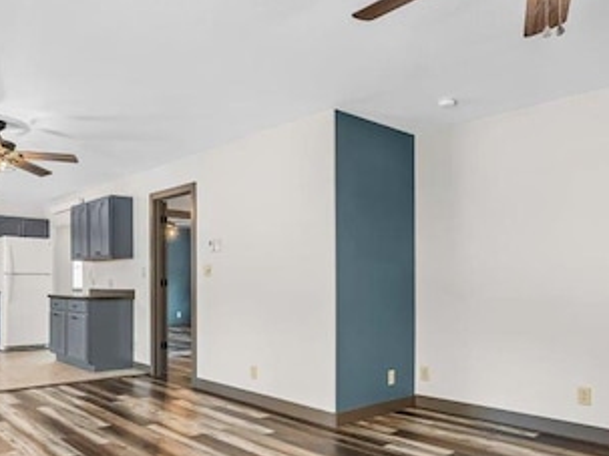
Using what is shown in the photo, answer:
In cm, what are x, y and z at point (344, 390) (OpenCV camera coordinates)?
(27, 121, 387)

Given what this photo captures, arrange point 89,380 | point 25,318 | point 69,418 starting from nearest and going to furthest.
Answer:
point 69,418
point 89,380
point 25,318

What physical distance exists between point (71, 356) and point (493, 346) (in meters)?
4.66

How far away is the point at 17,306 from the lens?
7176 mm

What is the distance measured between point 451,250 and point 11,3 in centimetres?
353

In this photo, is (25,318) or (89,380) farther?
(25,318)

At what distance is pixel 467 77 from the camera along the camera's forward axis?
3.57m

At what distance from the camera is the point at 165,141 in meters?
4.73

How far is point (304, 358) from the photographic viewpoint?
4039 mm

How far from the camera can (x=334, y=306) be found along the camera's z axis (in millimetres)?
3876

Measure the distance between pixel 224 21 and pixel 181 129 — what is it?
1880 mm

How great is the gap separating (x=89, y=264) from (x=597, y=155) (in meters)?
5.81

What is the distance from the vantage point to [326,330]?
3912 millimetres

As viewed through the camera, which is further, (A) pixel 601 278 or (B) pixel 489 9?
(A) pixel 601 278

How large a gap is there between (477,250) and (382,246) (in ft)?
2.31

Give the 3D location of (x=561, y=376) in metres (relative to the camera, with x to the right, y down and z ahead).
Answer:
(1.72, 1.05, 3.90)

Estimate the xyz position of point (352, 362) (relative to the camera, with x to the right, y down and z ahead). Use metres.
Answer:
(0.33, 1.02, 3.97)

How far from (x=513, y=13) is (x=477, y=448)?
8.15 feet

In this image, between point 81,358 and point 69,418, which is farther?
point 81,358

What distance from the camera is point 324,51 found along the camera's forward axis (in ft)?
10.0

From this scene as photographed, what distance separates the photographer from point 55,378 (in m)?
5.09

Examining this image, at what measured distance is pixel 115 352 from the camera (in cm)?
583

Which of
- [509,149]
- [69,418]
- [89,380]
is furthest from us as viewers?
[89,380]
